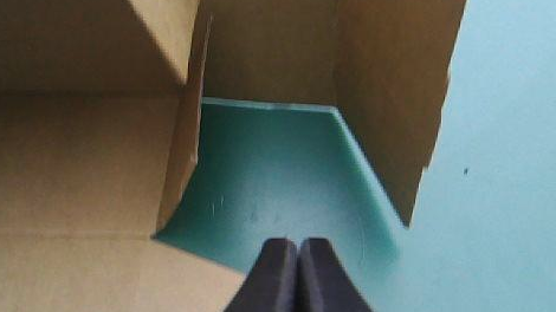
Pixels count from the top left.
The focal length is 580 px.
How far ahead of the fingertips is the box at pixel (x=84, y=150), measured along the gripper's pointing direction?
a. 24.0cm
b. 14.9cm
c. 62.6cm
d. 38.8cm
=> a
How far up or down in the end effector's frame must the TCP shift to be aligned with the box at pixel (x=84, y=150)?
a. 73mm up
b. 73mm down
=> b
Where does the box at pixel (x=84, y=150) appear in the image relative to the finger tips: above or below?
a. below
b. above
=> b
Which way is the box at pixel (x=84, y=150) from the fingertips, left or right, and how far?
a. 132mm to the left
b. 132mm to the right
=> a
